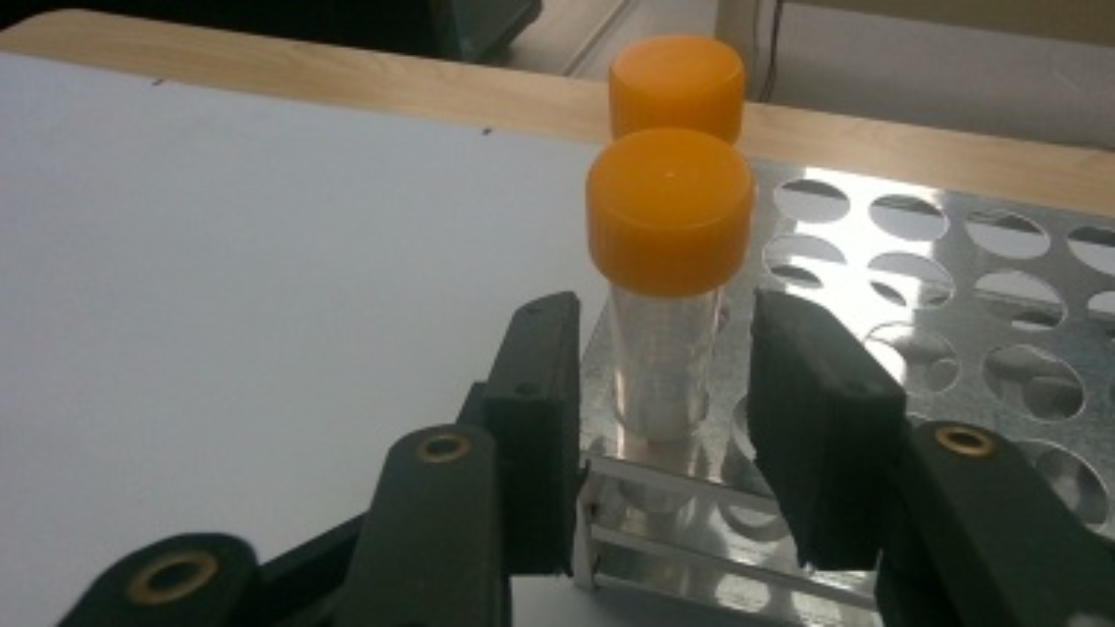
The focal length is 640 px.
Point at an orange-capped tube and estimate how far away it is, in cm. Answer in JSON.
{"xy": [669, 183], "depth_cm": 7.6}
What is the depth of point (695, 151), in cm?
7.9
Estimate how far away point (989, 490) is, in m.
0.06
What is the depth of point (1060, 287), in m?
0.14
